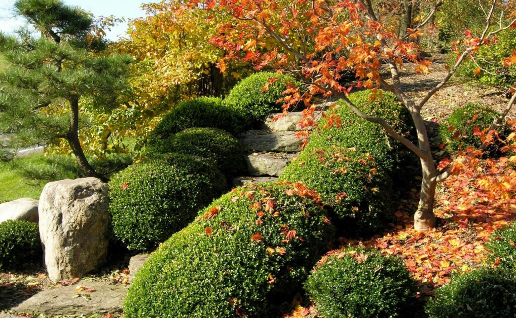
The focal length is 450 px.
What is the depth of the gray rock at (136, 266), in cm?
499.2
